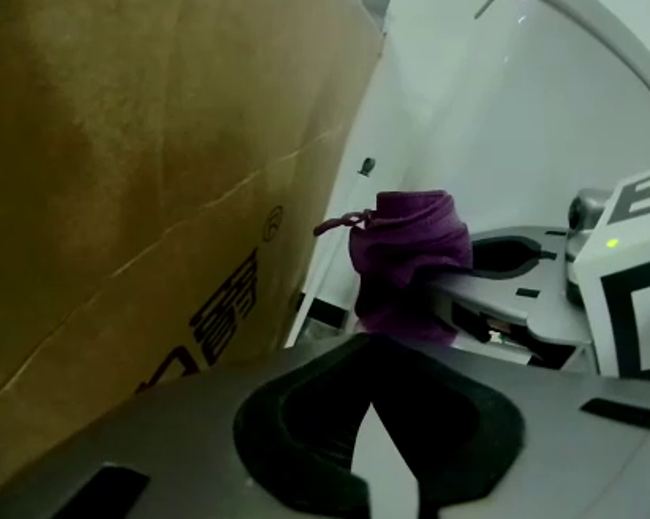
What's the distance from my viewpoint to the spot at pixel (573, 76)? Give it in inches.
approx. 2.9 in
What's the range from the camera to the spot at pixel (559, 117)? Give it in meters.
approx. 0.094 m
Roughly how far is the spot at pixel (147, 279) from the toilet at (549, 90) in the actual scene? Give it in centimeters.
approx. 24.5 cm
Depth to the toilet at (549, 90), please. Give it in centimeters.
approx. 8.7 cm
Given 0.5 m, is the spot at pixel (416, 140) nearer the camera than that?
yes
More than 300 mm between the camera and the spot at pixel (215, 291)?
no
